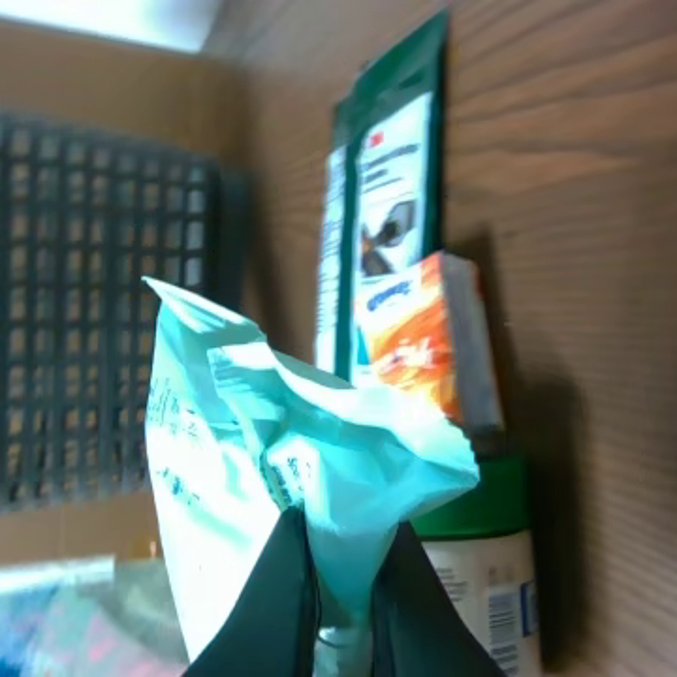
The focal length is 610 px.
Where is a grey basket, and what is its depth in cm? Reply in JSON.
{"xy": [78, 207], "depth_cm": 54.7}
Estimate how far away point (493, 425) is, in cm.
23.9
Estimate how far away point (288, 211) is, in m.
0.51
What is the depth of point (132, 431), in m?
0.60
